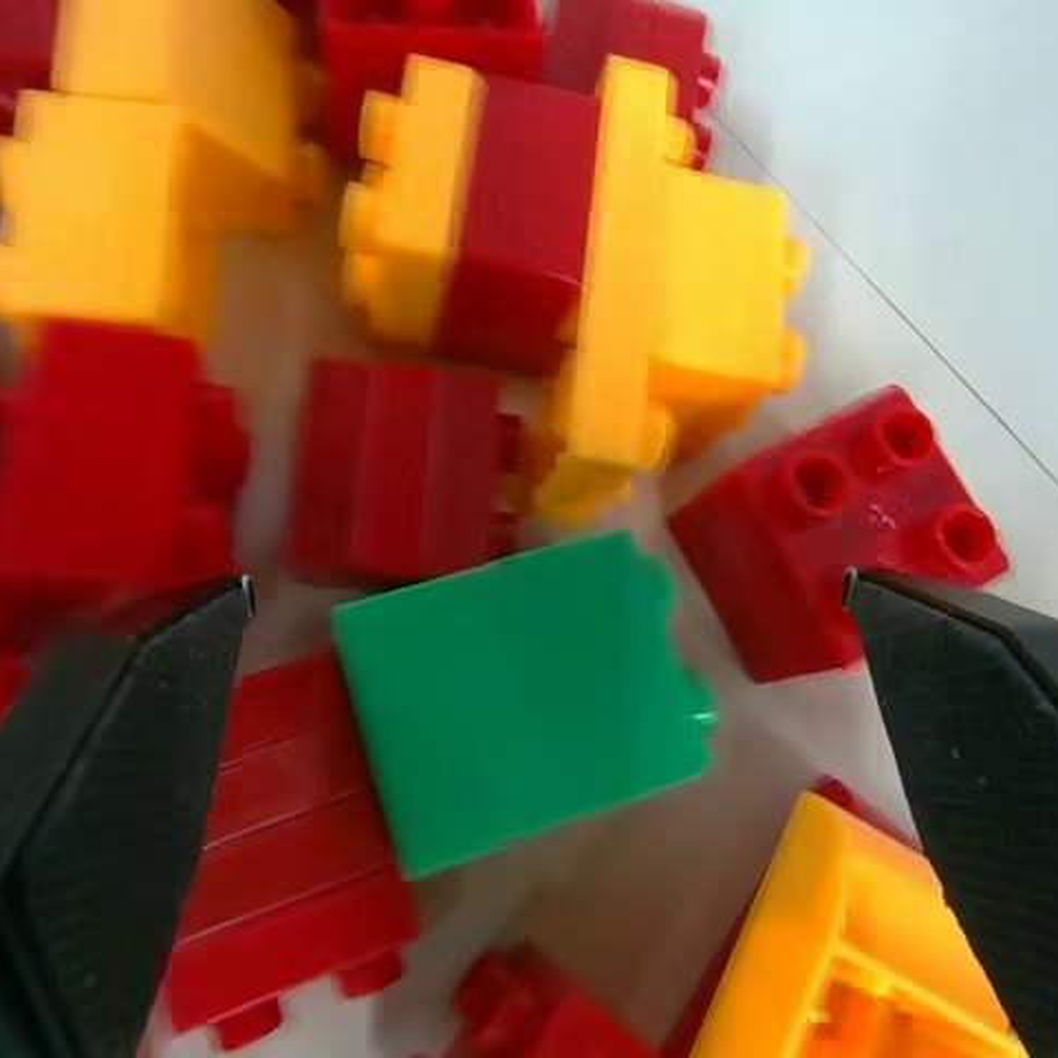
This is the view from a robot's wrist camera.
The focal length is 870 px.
Depth of the green block at (x=527, y=699) from the viewer in centimeters? Tell me briefly. Around 9.9 centimeters.
Could you tell me whether the green block at (x=527, y=699) would fit into a gap 2 centimeters wide? Nope.
